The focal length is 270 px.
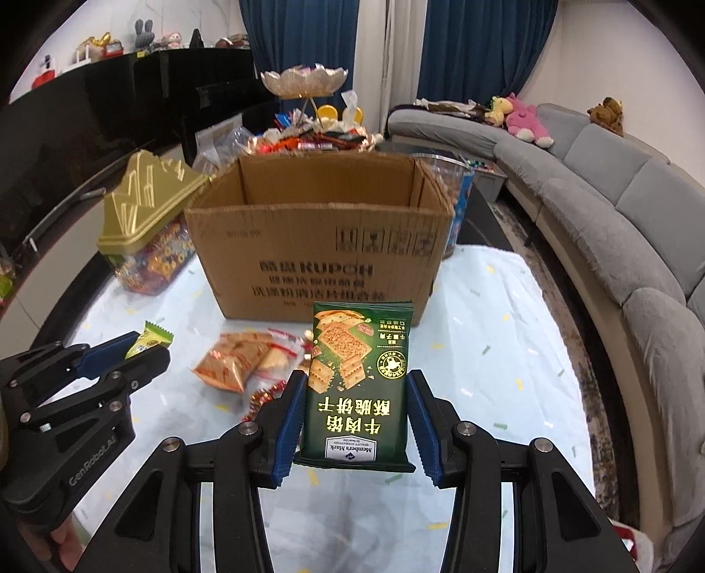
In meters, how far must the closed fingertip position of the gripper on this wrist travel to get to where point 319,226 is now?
0.127

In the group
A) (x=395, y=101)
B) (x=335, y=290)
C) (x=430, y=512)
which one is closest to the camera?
(x=430, y=512)

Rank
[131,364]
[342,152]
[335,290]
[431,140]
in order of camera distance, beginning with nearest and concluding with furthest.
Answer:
[131,364], [335,290], [342,152], [431,140]

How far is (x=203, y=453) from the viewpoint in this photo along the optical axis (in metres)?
0.068

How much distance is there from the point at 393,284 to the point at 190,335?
0.800 feet

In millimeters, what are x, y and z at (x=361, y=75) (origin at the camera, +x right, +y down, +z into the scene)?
(43, -1981, 1745)

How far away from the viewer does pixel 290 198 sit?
0.333 m

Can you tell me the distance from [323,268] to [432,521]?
0.242 metres

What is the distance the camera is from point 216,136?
0.453m

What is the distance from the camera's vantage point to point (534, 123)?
57.29 inches

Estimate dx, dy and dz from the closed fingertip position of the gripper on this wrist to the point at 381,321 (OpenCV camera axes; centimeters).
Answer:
(1.1, -2.7, 0.5)

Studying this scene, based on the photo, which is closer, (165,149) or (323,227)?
(323,227)

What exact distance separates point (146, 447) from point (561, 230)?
4.342 ft

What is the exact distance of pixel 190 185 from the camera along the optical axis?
0.347 metres

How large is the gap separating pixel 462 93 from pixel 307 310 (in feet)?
8.837

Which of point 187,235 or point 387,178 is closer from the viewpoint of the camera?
point 387,178

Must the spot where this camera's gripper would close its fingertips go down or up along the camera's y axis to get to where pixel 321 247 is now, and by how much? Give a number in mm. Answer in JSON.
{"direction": "up", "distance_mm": 83}

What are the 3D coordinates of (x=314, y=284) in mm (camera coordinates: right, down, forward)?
(-39, -18, 255)

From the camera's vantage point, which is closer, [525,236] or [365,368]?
[365,368]

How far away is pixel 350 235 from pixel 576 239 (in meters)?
0.968

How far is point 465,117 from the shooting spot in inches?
61.81

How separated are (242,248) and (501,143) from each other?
1845 mm

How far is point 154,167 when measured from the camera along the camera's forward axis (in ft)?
0.912

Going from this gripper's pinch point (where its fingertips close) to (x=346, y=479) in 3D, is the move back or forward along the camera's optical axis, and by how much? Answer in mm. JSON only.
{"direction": "forward", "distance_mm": 64}

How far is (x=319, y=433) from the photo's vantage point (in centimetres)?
10.5

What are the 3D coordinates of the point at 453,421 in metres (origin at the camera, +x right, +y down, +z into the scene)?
(0.033, 0.040, 0.083)

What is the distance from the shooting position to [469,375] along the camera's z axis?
0.265 m
